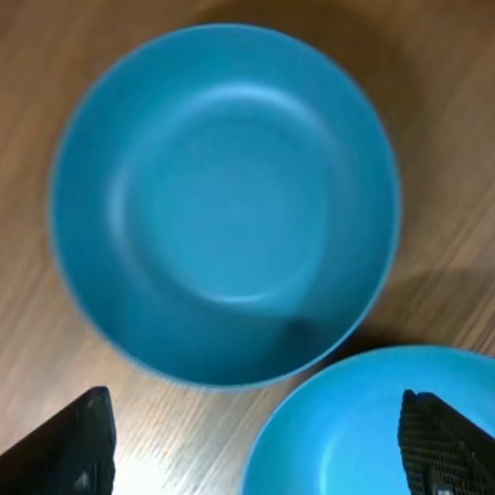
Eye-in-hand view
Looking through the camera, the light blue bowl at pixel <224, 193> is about 31.7 cm away.
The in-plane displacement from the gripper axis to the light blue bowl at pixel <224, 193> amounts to 3.0 cm left and 4.0 cm down.
